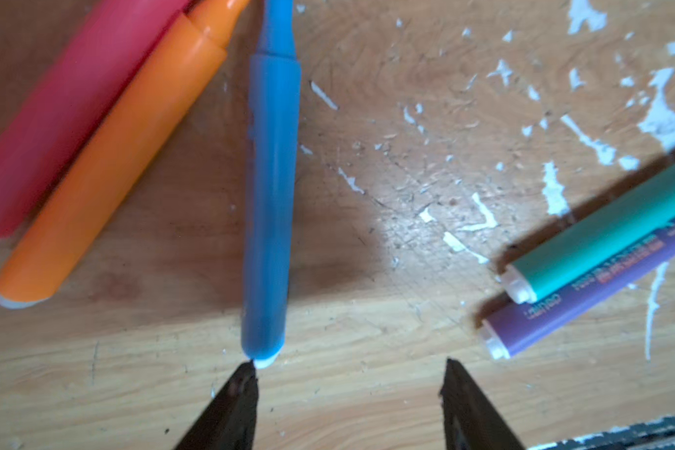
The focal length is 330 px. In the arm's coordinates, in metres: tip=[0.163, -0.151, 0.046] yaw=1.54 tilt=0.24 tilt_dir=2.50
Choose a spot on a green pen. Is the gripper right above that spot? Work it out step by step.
Green pen: pixel (652, 208)
Where the gripper would land: (328, 303)
Gap right in the image ~ 0.121 m
Gap up in the image ~ 0.036 m
Image right, in the arm's axes = (cos(yaw), sin(yaw)) = (cos(1.54), sin(1.54)) = (0.031, 1.000)
Image up, in the arm's axes = (-sin(yaw), cos(yaw)) = (-1.000, 0.031)
Move = gap right * image right + gap up * image up = 0.121 * (0.031, 1.000) + 0.036 * (-1.000, 0.031) = (-0.032, 0.122) m
Target = tip + move = (0.163, -0.151) + (-0.032, 0.122) = (0.131, -0.029) m
Distance to move = sqrt((-0.032)**2 + 0.122**2) = 0.126 m
Lined up (within 0.02 m)? 0.126 >= 0.02, so no
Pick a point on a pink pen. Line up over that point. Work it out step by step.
Pink pen: pixel (79, 75)
Where the gripper would land: (328, 303)
Gap right in the image ~ -0.066 m
Gap up in the image ~ 0.078 m
Image right, in the arm's axes = (cos(yaw), sin(yaw)) = (cos(1.54), sin(1.54)) = (0.031, 1.000)
Image up, in the arm's axes = (-sin(yaw), cos(yaw)) = (-1.000, 0.031)
Move = gap right * image right + gap up * image up = -0.066 * (0.031, 1.000) + 0.078 * (-1.000, 0.031) = (-0.080, -0.064) m
Target = tip + move = (0.163, -0.151) + (-0.080, -0.064) = (0.083, -0.215) m
Distance to move = sqrt((-0.080)**2 + (-0.064)**2) = 0.102 m
Lined up before the move (within 0.02 m)? 0.102 >= 0.02, so no
